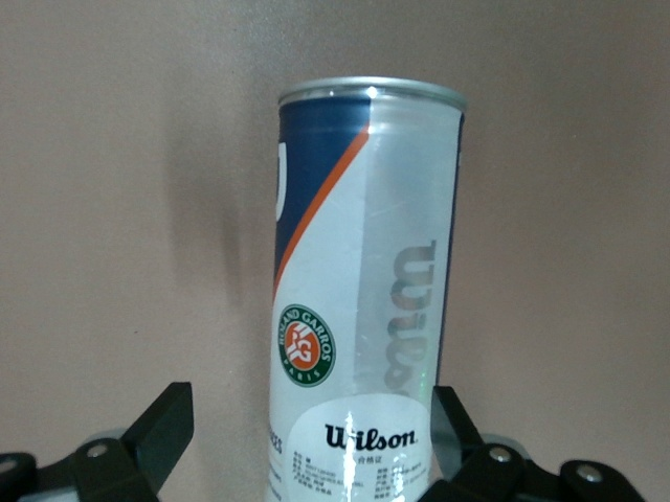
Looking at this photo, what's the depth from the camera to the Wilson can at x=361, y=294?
About 13.9 centimeters.

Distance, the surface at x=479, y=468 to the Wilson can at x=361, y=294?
About 6.2 centimeters.

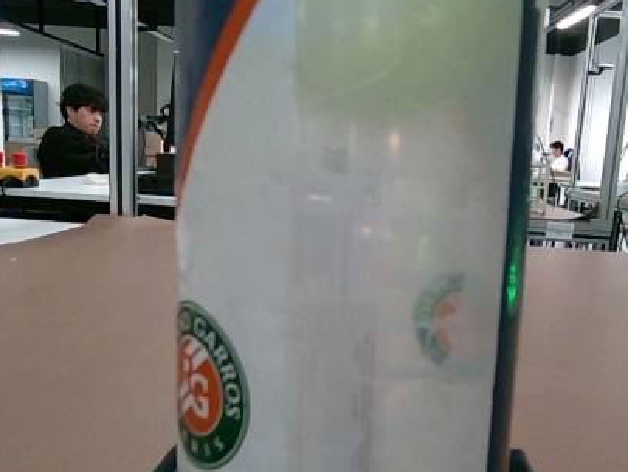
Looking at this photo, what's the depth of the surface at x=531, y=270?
About 87.8 centimeters.

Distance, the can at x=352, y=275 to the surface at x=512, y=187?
About 3.1 centimeters.

